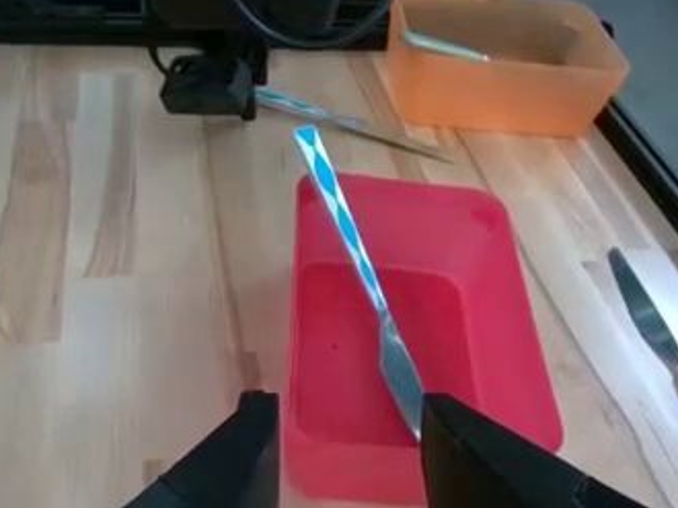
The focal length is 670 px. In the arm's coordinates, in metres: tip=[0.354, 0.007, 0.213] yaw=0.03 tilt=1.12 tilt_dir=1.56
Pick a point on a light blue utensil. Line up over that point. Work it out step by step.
Light blue utensil: at (395, 358)
Spot straight below the gripper: below the image
Offset right in the image ≈ 0.054 m
Offset up in the image ≈ 0.170 m
Image right, in the arm's axes = (cos(yaw), sin(yaw)) = (cos(0.03), sin(0.03)) = (1.000, 0.030)
Image up, in the arm's axes = (-sin(yaw), cos(yaw)) = (-0.030, 1.000)
Move = offset right × image right + offset up × image up = 0.054 × (1.000, 0.030) + 0.170 × (-0.030, 1.000) = (0.049, 0.172) m
Target = tip + move = (0.354, 0.007) + (0.049, 0.172) = (0.403, 0.179) m
Distance to move = √(0.049² + 0.172²) = 0.179 m
Lined up before the move (within 0.02 m)? 0.179 ≥ 0.02, so no
